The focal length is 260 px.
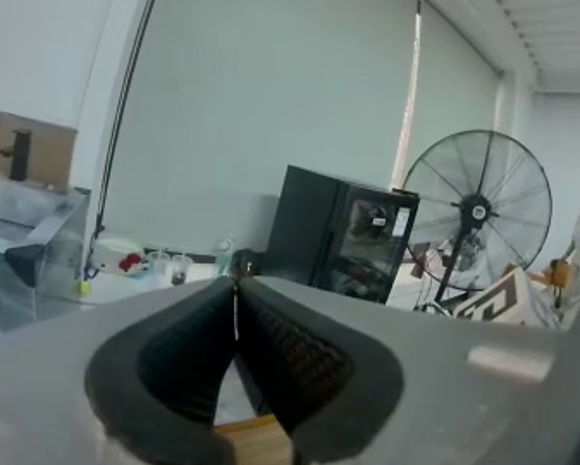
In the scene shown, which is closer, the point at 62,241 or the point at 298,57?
the point at 62,241

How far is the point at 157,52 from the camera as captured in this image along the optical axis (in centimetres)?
83.9

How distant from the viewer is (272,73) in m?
1.131

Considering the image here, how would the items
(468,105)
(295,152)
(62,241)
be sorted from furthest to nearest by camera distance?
(468,105) > (295,152) > (62,241)

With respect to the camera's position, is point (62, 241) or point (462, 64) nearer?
point (62, 241)

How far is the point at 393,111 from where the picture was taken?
1636 millimetres

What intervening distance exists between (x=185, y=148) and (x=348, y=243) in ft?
2.646

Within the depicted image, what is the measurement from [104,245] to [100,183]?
0.270 metres

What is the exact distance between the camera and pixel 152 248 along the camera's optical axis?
3.824 ft

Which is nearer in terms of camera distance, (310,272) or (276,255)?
(310,272)

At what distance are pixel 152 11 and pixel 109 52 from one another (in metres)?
0.378

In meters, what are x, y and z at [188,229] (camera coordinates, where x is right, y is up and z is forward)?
(-0.498, -0.003, 1.247)

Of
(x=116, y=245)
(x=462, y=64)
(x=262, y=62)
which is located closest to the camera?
(x=116, y=245)

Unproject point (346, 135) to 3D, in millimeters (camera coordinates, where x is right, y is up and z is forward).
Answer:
(358, 565, 1498)

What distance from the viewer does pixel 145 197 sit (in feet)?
3.545

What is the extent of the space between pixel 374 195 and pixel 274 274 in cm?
54.1

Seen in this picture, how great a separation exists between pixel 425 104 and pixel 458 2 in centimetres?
97.4

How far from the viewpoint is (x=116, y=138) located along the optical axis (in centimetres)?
90.8

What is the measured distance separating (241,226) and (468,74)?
8.435 ft

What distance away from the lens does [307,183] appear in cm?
99.3

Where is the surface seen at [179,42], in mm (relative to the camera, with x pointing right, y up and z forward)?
(-471, 827, 864)

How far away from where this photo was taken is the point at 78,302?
2.879ft

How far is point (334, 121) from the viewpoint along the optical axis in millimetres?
1420
